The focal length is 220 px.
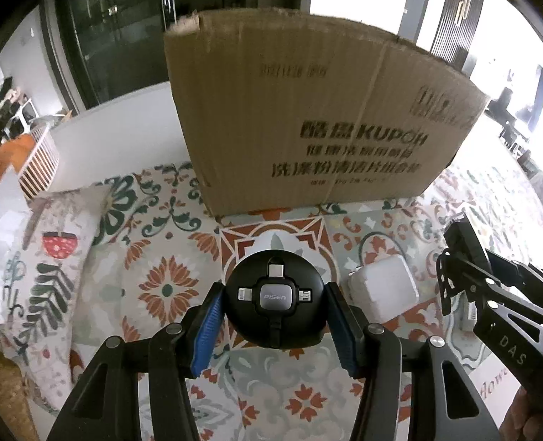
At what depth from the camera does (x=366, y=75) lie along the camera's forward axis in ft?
0.289

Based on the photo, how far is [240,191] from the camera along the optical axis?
16.2cm

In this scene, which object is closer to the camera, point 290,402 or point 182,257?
point 290,402

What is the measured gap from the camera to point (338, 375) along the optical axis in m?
0.124

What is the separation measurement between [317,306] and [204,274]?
0.097m

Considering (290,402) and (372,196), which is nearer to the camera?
(290,402)

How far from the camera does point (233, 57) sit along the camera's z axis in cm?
7.6

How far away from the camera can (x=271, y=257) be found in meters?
0.113

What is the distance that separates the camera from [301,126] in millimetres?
117

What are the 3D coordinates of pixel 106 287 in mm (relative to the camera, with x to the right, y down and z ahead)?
(-149, 58, 149)

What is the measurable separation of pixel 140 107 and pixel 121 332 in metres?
0.371

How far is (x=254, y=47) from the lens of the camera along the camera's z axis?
0.073 meters

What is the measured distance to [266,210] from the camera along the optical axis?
195 mm

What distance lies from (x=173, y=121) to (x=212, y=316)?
29.0 cm

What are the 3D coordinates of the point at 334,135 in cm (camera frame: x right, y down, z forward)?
(3.9, -5.3, 12.5)

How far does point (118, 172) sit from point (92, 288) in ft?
0.484

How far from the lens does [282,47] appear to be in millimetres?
74

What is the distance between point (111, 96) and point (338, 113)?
1.917 feet

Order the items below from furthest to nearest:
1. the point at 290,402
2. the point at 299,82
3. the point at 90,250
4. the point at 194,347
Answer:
the point at 90,250 > the point at 290,402 > the point at 299,82 > the point at 194,347

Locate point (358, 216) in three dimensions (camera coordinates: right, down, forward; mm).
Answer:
(83, -5, 197)

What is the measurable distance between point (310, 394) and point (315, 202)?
0.520 ft

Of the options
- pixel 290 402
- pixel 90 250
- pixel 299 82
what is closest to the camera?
pixel 299 82

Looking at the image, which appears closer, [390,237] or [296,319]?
[296,319]
